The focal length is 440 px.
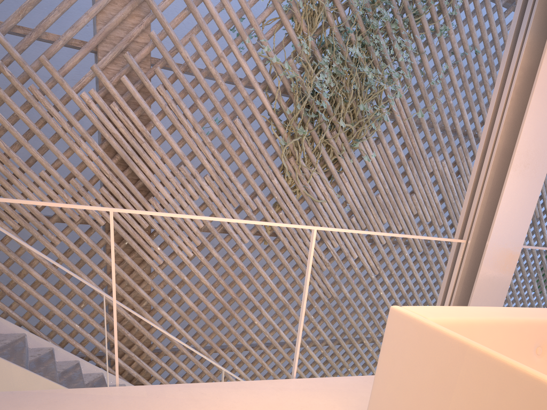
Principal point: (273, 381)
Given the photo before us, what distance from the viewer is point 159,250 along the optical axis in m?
2.48

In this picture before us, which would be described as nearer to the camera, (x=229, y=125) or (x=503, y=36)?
(x=229, y=125)

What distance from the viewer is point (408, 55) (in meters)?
2.67

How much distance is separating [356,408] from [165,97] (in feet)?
6.25

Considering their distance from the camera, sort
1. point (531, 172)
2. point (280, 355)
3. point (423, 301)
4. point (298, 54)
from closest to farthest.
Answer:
point (531, 172) < point (298, 54) < point (280, 355) < point (423, 301)

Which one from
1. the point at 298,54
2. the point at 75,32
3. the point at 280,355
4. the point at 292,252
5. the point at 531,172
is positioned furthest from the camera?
the point at 280,355

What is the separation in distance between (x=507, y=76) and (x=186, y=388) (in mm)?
1342

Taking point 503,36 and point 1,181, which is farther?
point 503,36

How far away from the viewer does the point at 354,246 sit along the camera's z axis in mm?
3046

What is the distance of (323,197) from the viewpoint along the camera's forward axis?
9.17 feet

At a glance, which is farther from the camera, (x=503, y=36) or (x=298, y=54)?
(x=503, y=36)

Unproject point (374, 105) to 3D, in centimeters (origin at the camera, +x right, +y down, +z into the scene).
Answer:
(63, -171, 273)

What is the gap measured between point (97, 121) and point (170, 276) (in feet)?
2.75

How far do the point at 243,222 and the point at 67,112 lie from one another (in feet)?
4.78

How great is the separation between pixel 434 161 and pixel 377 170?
0.48m

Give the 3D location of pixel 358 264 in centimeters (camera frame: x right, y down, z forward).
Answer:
(90, -124, 465)

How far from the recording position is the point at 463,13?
155 inches

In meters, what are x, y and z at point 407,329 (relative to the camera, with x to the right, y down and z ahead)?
(0.31, -0.12, 1.01)

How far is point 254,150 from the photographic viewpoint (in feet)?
8.16

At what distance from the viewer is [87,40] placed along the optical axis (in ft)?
10.4

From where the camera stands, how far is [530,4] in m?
1.24

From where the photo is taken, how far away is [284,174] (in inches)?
106

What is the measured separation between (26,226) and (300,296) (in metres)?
2.84
